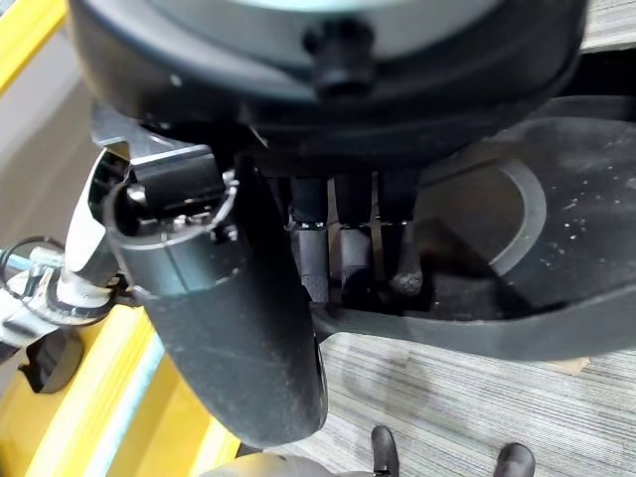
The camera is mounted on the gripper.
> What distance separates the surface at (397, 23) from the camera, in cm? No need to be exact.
4
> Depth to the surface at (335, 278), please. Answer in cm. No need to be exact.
13
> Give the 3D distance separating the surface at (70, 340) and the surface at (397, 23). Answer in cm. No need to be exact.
81
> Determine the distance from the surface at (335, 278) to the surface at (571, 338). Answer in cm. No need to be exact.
8
